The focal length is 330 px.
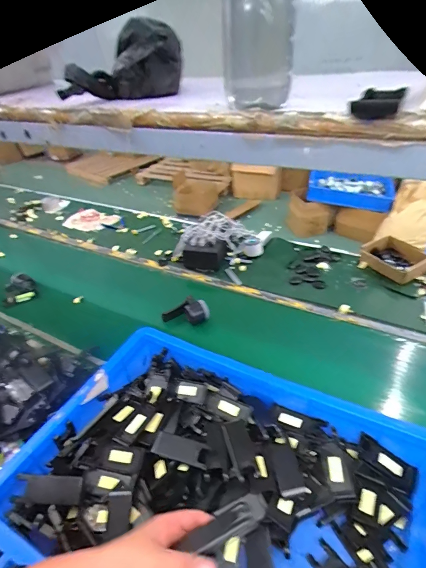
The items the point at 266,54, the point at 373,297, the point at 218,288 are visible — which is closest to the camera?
the point at 266,54

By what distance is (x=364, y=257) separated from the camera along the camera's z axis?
1.093 meters

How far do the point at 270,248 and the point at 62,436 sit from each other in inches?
34.19

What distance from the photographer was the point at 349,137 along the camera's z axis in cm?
28.7

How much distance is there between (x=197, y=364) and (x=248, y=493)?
0.883 feet

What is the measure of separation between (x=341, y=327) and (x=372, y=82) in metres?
0.681

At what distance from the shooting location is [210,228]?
1.220 metres

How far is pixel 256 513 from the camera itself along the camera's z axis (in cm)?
49.4

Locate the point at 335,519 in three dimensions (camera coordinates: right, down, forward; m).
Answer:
(0.196, 0.378, 0.531)

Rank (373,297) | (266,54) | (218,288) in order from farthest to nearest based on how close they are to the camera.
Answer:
(218,288), (373,297), (266,54)

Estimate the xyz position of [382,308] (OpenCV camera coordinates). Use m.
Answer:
(0.495, 0.071, 0.969)

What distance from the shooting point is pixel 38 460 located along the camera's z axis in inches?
21.79

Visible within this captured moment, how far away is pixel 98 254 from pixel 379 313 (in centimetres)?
109.6

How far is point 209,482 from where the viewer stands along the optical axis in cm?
52.4

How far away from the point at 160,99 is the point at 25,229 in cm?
144.5

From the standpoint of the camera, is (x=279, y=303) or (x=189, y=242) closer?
(x=279, y=303)

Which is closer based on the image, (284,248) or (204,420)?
(204,420)

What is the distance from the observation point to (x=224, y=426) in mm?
589

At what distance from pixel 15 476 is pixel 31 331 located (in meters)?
0.582

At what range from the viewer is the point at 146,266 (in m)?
1.338

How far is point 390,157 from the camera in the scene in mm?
285

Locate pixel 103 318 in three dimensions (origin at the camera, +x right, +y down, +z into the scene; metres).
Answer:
(-0.414, 0.131, 1.252)

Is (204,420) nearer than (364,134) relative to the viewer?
No
